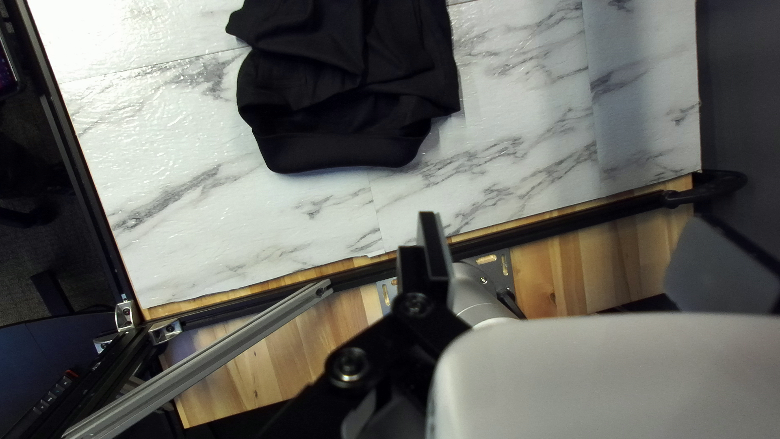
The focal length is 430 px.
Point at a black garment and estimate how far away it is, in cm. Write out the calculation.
Pixel: (347, 73)
Edges: (237, 88), (456, 75)
Size in the image = √((456 - 237)² + (88 - 75)²) = 219 px
True size ≈ 25.1 cm
Distance from the camera = focal length · true size / size in the image = 430 · 25.1 / 219 = 49.3 cm
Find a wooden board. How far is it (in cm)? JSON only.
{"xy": [586, 270], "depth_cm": 61.1}
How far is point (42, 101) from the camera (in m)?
0.463
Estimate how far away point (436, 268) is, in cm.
11.1
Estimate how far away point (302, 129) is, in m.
0.493
